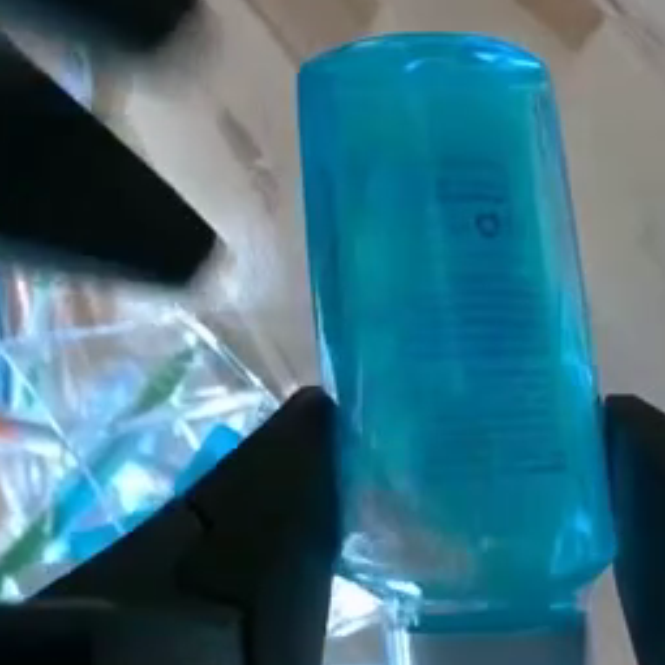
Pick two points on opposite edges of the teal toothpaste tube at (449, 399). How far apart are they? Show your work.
Actual size ~ 3.2 cm
Endpoints: (340, 411), (596, 385)
Apparent size = sqrt((596 - 340)**2 + (411 - 385)**2) = 257 px
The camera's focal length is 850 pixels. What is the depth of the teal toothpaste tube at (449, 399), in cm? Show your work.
Distance from the camera = focal length * actual size / apparent size = 850 * 3.2 / 257 = 10.6 cm
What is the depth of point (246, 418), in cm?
33.4
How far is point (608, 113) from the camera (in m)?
0.202
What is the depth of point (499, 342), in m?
0.101
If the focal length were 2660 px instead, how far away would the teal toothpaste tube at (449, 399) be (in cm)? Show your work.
Distance from the camera = focal length * actual size / apparent size = 2660 * 3.2 / 257 = 33.1 cm
